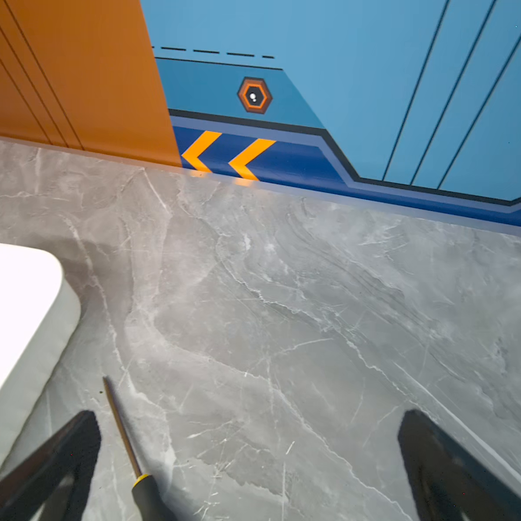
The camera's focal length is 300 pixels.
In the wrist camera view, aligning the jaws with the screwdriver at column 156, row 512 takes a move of seven centimetres to the left and seventeen centimetres down.
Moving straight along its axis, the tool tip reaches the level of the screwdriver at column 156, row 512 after six centimetres.
